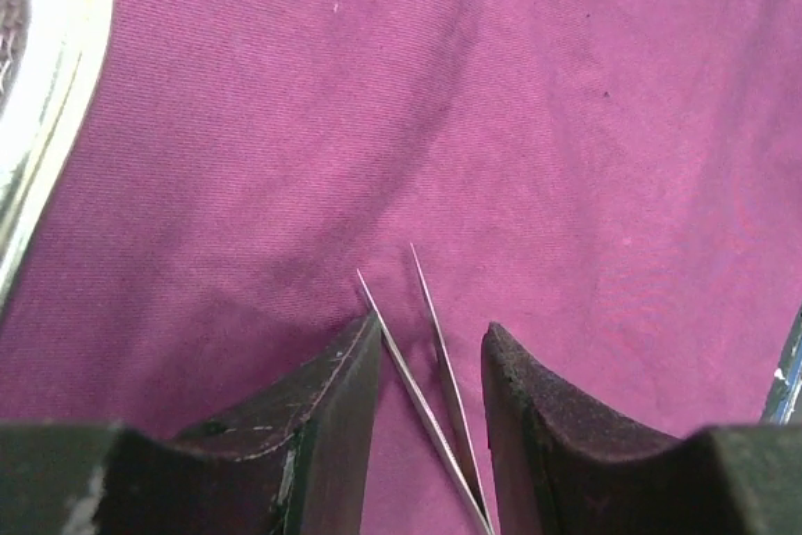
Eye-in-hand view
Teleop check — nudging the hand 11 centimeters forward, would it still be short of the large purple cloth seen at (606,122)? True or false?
False
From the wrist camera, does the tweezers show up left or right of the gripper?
Right
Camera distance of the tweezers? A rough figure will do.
18 centimeters
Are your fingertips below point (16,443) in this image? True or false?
False
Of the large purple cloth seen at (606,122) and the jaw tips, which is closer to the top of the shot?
The large purple cloth seen at (606,122)
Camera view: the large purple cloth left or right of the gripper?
Right
